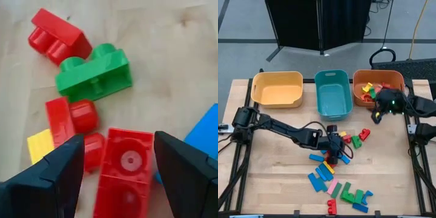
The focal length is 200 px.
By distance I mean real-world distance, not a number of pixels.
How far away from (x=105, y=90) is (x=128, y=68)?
0.103ft

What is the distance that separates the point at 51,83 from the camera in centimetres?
20.4

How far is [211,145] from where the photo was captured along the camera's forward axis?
5.58 inches

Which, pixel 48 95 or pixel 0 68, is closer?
pixel 48 95

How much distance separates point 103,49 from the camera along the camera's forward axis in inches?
6.93

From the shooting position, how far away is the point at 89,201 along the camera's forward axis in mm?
155

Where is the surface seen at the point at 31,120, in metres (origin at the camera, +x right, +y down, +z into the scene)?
(-0.078, 0.011, 0.192)

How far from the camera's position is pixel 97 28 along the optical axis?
220mm

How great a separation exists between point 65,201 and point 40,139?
0.353 feet

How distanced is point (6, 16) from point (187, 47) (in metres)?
0.233

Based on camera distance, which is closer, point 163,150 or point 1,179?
point 163,150

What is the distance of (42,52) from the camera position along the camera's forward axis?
0.659 feet

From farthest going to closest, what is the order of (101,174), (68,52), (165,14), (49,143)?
(165,14) > (68,52) > (49,143) > (101,174)

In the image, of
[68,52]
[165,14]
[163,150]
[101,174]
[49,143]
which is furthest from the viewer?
[165,14]

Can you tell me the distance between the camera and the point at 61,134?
0.148 meters

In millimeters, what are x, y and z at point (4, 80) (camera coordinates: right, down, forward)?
(-119, -33, 217)

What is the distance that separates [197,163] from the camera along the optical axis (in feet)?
0.228

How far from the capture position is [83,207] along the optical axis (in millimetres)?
154

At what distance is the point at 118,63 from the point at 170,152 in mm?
96

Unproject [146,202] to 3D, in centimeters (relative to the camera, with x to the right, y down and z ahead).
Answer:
(2.2, 5.6, 11.7)

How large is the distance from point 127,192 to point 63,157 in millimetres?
64

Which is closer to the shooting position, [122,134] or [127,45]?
[122,134]

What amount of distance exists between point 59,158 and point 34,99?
14.3cm
